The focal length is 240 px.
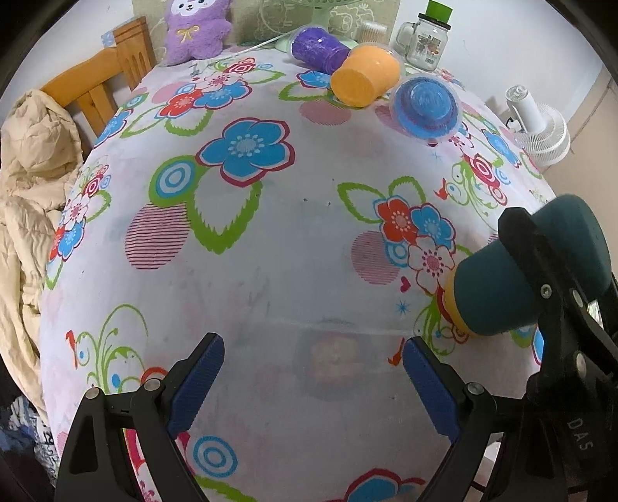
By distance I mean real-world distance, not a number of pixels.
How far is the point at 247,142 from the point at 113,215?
13.7cm

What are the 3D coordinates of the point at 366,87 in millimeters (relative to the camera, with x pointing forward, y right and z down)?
(207, 60, -176)

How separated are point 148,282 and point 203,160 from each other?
0.111m

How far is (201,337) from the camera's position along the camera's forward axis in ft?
0.400

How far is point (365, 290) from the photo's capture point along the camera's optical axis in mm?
143

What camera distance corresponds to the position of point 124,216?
0.154 m

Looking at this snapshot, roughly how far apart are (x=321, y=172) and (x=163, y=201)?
129 millimetres

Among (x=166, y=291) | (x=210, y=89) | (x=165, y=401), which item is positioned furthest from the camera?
(x=210, y=89)

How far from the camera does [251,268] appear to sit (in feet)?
0.472

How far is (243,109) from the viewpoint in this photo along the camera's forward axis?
223 millimetres

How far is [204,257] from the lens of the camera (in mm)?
144

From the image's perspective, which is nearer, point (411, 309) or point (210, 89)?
point (411, 309)

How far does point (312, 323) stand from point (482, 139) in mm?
355

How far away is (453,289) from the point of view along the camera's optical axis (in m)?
0.135

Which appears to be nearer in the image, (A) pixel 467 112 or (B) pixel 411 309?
(B) pixel 411 309

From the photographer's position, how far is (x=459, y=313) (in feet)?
0.419

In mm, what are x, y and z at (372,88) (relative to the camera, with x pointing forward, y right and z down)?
(205, 66, -174)

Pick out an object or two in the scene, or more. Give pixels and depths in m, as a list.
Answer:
- teal cup (516,286): 0.086 m
